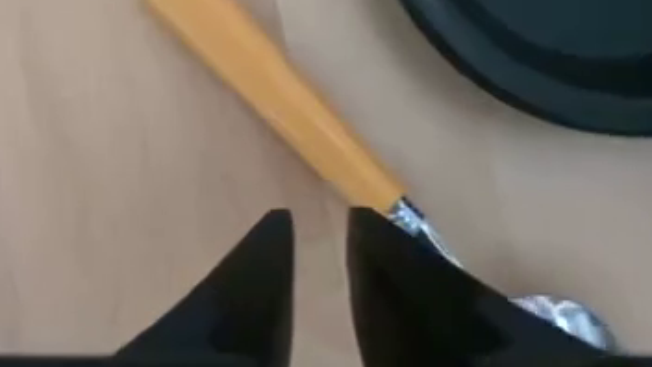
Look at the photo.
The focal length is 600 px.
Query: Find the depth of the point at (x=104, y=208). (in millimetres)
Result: Its depth is about 168 mm.
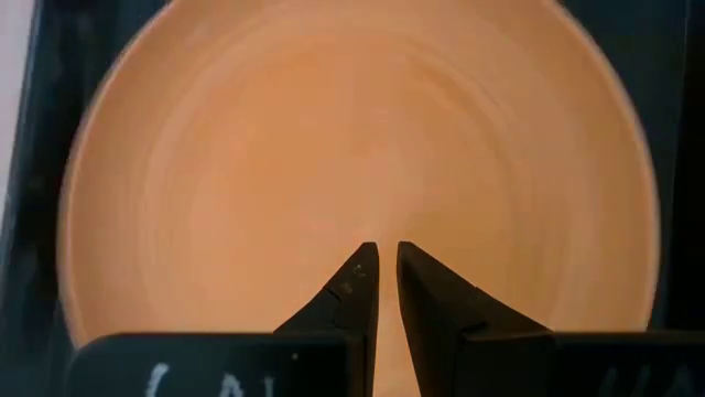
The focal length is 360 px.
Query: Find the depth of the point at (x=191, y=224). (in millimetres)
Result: Its depth is about 173 mm.
